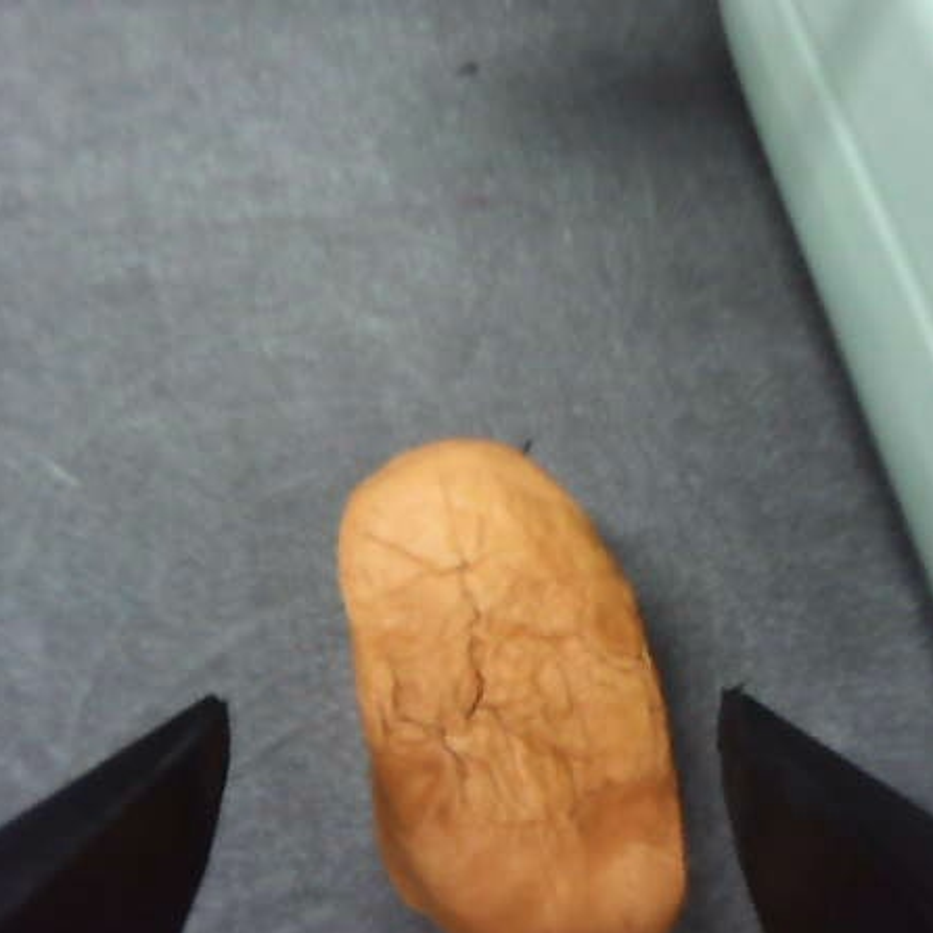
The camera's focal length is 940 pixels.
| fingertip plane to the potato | 2 centimetres. |
